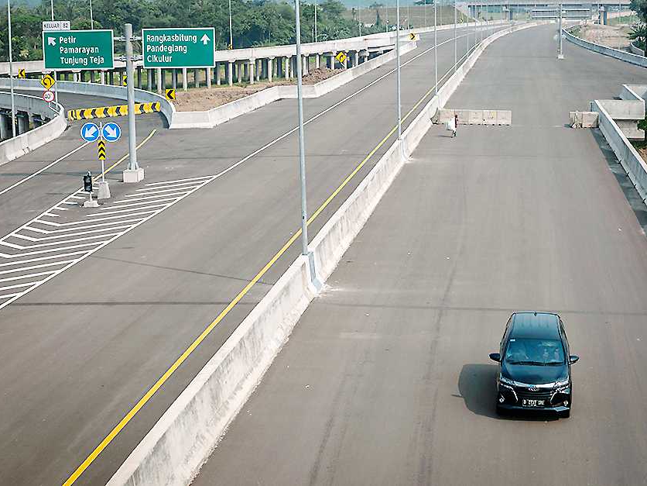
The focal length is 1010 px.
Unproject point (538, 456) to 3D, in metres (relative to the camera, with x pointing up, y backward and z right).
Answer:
(-3.37, -15.85, 3.39)

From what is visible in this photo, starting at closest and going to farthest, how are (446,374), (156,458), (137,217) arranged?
(156,458)
(446,374)
(137,217)

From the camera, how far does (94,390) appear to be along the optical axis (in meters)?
18.9

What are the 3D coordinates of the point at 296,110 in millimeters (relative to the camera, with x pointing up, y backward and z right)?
(8786, -66833, -1823)

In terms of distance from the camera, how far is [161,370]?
1997 centimetres

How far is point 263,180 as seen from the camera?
42.0 meters

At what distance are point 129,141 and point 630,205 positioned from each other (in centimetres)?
2046

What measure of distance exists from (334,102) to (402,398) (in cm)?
5272

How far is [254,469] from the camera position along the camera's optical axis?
50.7ft

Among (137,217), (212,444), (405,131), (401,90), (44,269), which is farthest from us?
(401,90)

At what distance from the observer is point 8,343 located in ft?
72.8

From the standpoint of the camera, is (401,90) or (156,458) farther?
(401,90)

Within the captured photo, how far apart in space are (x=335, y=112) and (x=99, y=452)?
164 ft

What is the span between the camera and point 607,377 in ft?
64.2

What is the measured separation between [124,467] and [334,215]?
61.2ft

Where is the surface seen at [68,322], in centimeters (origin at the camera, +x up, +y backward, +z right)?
(-185, -2365, -598)

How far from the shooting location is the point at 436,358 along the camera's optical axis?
2088 cm

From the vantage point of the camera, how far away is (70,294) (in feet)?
86.1

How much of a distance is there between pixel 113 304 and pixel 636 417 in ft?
43.3

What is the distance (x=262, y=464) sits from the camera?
15.6 m

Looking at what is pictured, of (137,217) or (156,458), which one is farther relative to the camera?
(137,217)

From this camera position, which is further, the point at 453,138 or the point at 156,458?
the point at 453,138

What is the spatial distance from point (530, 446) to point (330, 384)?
14.6 feet
